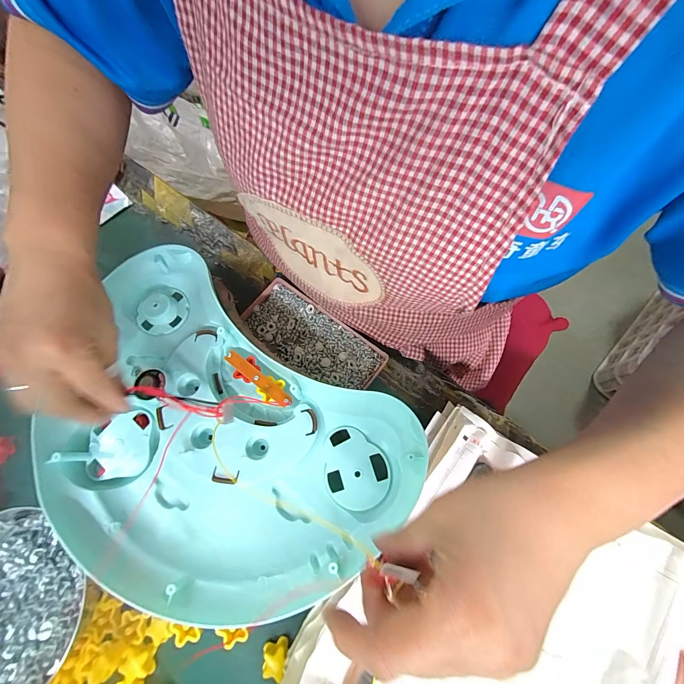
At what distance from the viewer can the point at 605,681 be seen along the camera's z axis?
0.22m

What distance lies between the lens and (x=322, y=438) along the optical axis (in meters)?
0.27

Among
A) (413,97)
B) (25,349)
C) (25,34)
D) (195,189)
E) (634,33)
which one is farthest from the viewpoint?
(195,189)

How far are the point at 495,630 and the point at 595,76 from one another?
0.672 ft

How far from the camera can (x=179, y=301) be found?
0.33 m

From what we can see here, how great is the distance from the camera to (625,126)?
114 mm

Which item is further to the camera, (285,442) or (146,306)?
(146,306)

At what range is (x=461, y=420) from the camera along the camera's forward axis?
29.6cm

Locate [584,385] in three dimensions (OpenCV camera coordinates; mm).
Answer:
(778, 140, 1007)

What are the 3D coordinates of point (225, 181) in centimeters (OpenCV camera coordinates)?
(-32.2, -44.3, 86.6)

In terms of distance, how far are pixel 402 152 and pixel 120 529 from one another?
0.33 meters

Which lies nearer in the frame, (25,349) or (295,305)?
(25,349)

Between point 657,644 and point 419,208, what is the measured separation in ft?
1.12

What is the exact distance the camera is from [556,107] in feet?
0.38

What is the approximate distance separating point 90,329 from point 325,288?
0.18 metres

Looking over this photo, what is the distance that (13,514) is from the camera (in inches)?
10.51

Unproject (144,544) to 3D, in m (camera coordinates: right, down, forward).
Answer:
(-0.153, 0.157, 0.242)

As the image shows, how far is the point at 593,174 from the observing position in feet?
0.41

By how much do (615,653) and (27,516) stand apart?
476 millimetres

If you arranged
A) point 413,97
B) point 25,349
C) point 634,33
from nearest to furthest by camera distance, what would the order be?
point 634,33 < point 413,97 < point 25,349

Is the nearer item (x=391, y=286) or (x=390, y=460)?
(x=391, y=286)

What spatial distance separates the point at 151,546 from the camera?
24.2 cm

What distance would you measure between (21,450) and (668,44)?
529mm
